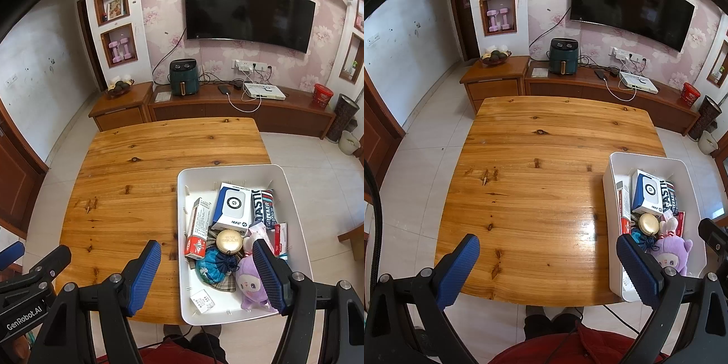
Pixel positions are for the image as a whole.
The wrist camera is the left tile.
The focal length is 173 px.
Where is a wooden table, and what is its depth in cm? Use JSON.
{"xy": [121, 196], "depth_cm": 43.8}
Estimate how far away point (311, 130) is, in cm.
143.4
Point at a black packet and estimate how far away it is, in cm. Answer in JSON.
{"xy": [264, 208], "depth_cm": 37.3}
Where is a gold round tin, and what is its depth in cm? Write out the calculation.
Pixel: (229, 241)
Endpoints: (215, 240), (242, 243)
Size in the image = √((242 - 215)² + (243 - 240)²) = 27 px
Real size ≈ 5.3 cm
Distance = focal length · real size / size in the image = 173 · 5.3 / 27 = 34.0 cm
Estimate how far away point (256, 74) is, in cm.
128.7
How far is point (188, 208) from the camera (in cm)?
41.5
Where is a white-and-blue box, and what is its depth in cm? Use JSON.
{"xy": [233, 207], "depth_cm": 36.6}
